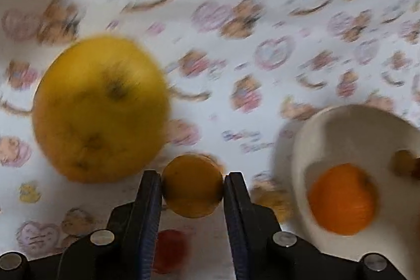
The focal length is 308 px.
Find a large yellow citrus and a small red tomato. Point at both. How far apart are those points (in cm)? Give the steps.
Large yellow citrus: at (101, 110), depth ≈ 15.2 cm
Small red tomato: at (171, 250), depth ≈ 16.3 cm
Gap in the image plane ≈ 8.9 cm
Depth gap = 16.3 - 15.2 = 1.1 cm
Total distance = √(gap in the image plane² + depth gap²) = √(8.9² + 1.1²) = 9.0 cm
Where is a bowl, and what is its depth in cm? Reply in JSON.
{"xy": [301, 147], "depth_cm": 21.4}
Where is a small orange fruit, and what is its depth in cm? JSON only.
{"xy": [192, 185], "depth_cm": 12.5}
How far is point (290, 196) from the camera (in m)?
0.207
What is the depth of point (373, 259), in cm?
6.4
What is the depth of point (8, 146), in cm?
20.0
